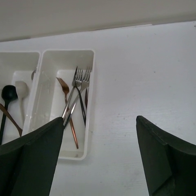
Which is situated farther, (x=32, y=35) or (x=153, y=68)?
(x=32, y=35)

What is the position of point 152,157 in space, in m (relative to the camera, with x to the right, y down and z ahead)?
(0.034, 0.037, 0.098)

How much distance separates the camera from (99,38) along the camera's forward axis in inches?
20.90

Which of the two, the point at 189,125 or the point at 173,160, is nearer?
the point at 173,160

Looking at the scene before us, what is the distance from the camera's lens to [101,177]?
397 mm

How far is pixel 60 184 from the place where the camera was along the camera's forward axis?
0.41 meters

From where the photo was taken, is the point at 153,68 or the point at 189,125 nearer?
the point at 189,125

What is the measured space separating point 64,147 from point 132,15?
0.44 m

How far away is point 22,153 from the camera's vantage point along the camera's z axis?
78 millimetres

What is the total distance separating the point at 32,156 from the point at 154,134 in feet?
0.23

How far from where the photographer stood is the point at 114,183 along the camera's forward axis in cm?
39.0

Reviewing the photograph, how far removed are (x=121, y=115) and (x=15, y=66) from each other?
35.2 centimetres

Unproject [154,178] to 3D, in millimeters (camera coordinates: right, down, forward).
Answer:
(34, 48, 93)

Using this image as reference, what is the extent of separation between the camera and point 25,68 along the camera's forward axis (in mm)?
509

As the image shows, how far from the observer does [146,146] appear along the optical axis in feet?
0.36

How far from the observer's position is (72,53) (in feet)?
1.42

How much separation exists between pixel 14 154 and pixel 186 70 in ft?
1.64

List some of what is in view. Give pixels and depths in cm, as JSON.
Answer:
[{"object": "white spoon", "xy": [22, 88], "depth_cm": 46.3}, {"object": "copper fork", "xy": [63, 85], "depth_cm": 47.8}, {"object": "brown spoon", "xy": [9, 118], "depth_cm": 47.0}, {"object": "black spoon", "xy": [8, 93], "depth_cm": 46.2}]
